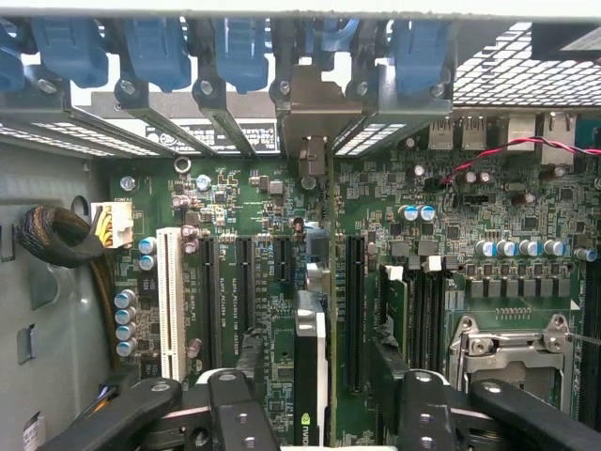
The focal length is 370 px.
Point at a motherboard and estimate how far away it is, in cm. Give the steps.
Position in the image: (460, 270)
Edge pixels: (120, 311), (586, 270)
Size in pixels = sqrt((586 - 120)**2 + (311 - 270)**2) = 468 px
Actual size ~ 26.9 cm
Depth = focal length * actual size / size in pixels = 370 * 26.9 / 468 = 21.3 cm
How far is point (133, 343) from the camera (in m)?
0.207
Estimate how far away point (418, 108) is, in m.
0.099
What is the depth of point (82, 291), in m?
0.189
